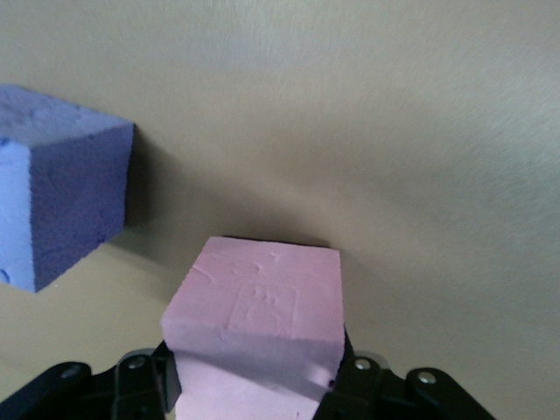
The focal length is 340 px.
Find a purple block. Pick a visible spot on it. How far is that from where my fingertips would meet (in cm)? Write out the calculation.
Where the fingertips would meet: at (261, 341), depth ≈ 16.4 cm
Purple block: at (65, 152), depth ≈ 12.1 cm
Ahead = object depth - fingertip depth = 12.1 - 16.4 = -4.3 cm
Right of the fingertips ≈ -6.8 cm
Down from the fingertips ≈ -8.4 cm
Total distance = √(ahead² + right² + down²) = √((-4.3)² + (-6.8)² + (-8.4)²) = 11.6 cm
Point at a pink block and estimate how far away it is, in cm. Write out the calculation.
Location: (254, 318)
Edges: (163, 328), (343, 328)
Size in pixels = 343 - 163 = 180 px
Actual size ≈ 6.3 cm
Depth = focal length · actual size / size in pixels = 340 · 6.3 / 180 = 11.9 cm
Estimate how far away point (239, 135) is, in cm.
15.2
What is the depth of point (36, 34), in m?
0.15
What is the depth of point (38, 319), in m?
0.22
